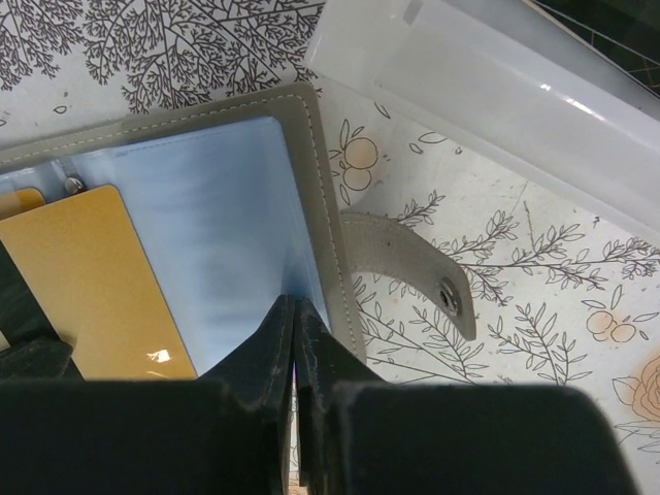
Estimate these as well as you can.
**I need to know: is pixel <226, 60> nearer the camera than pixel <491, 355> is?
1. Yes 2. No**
1.

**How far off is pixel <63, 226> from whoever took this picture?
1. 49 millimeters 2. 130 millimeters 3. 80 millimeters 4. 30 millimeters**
2.

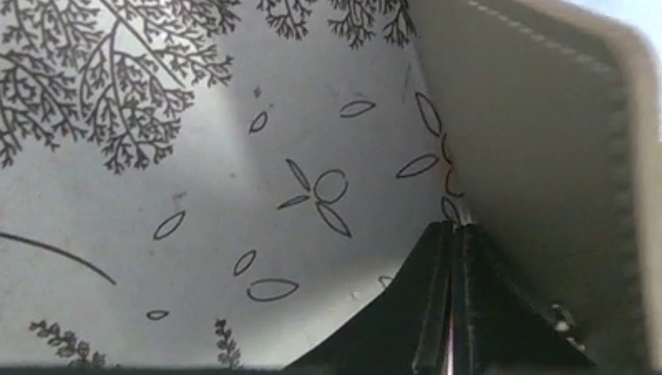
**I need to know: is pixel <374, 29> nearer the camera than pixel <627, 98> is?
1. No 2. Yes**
1.

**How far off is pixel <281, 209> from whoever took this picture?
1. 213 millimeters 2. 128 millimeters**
2.

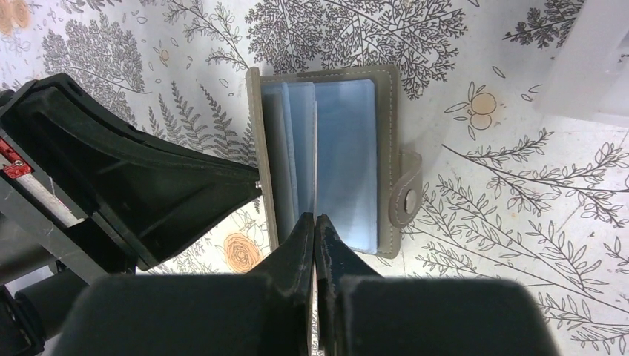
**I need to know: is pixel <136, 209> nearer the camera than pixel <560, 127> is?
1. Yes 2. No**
2.

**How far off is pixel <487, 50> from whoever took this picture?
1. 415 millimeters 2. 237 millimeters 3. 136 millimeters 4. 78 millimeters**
3.

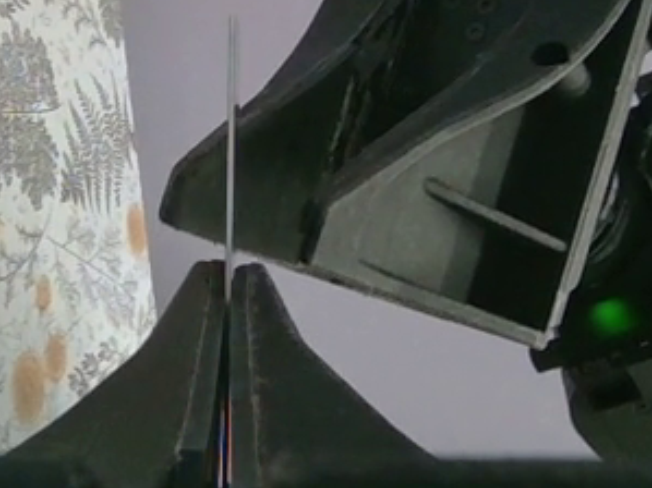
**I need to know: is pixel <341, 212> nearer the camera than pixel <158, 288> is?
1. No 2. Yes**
2.

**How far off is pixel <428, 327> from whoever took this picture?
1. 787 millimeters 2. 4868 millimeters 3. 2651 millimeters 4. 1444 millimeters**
1.

